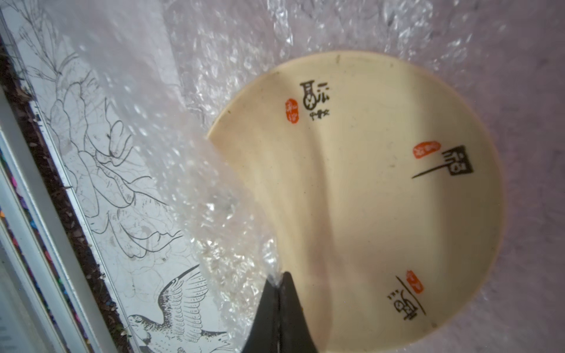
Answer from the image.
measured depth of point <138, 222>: 14.9 centimeters.
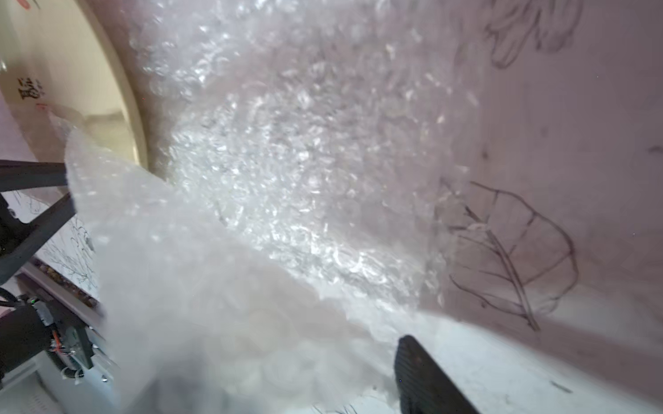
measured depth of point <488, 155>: 8.9 centimeters.
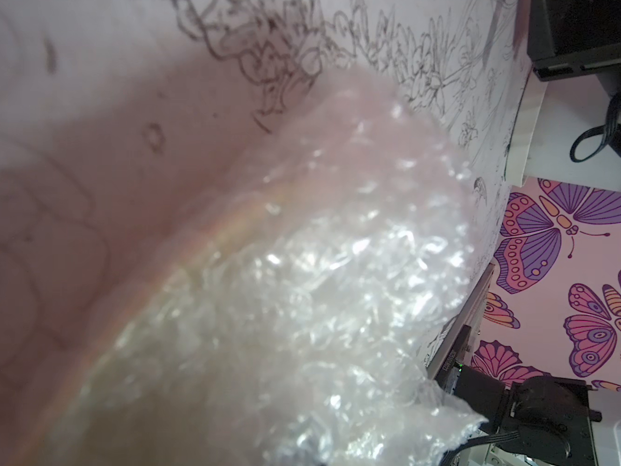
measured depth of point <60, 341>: 4.5 centimeters.
